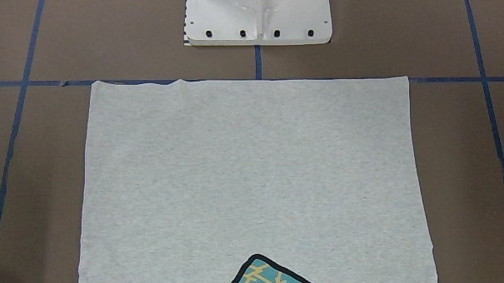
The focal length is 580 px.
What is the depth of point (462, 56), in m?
1.050
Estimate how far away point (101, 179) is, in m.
0.894
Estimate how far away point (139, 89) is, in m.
0.972
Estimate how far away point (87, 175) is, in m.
0.906
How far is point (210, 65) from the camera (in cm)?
101.3
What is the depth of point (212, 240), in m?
0.871
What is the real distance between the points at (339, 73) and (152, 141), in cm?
34.6
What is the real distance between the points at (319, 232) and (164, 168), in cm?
26.9
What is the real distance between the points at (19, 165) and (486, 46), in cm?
83.4
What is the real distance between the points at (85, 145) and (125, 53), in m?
0.198
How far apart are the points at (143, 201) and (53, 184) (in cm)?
14.4
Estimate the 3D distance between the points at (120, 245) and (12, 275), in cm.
15.8
